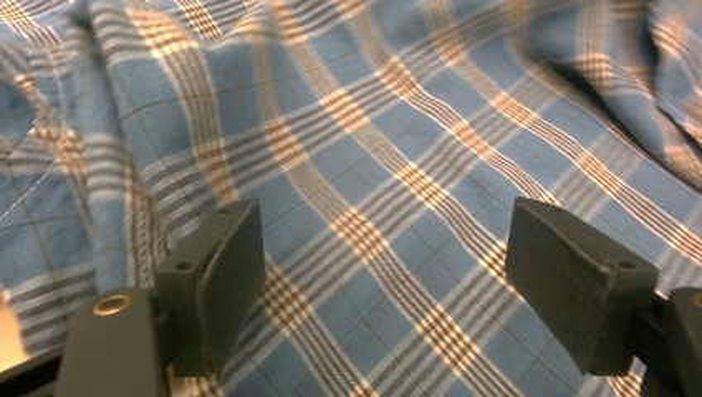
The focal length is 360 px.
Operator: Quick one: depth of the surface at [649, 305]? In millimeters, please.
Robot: 67 mm
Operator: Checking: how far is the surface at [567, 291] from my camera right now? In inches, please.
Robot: 3.1 in
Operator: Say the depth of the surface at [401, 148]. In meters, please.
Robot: 0.201 m
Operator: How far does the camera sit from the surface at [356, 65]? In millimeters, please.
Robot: 219 mm
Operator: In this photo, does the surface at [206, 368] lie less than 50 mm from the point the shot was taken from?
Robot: No
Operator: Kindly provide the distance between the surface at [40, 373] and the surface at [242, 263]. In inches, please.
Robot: 1.6 in
